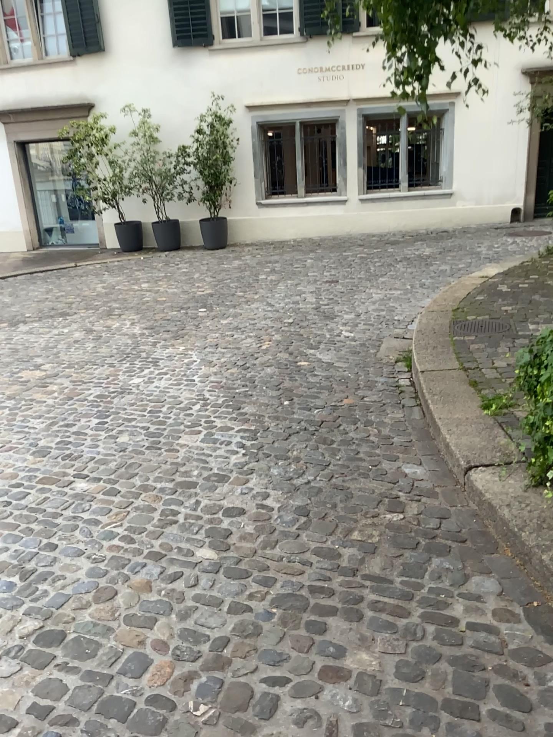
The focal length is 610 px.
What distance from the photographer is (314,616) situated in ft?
6.82

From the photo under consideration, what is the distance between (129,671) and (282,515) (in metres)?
0.98

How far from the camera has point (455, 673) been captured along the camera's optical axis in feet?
5.90

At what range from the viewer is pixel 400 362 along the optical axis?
4.71m

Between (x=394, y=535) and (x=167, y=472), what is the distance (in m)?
1.28

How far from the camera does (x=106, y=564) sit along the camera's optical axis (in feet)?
8.09

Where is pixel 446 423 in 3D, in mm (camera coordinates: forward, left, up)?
(3285, -921, -338)

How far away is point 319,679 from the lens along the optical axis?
1822mm

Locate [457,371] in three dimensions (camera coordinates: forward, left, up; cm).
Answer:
(399, -119, -7)

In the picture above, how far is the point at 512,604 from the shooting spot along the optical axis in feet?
6.71

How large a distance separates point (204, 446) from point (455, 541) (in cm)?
156

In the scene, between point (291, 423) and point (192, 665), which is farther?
point (291, 423)

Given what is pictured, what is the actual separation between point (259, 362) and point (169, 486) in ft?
6.44

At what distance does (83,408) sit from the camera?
13.8 ft

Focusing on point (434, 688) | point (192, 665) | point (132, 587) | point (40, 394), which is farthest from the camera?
point (40, 394)

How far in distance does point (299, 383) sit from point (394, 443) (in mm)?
1198

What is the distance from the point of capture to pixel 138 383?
15.2 feet

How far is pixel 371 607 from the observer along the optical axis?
2094mm

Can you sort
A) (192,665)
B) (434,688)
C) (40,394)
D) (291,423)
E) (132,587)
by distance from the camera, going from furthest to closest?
(40,394)
(291,423)
(132,587)
(192,665)
(434,688)

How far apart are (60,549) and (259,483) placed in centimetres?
96

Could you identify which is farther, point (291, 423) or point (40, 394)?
point (40, 394)

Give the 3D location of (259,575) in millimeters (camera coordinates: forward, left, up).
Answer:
(2318, 61, -818)
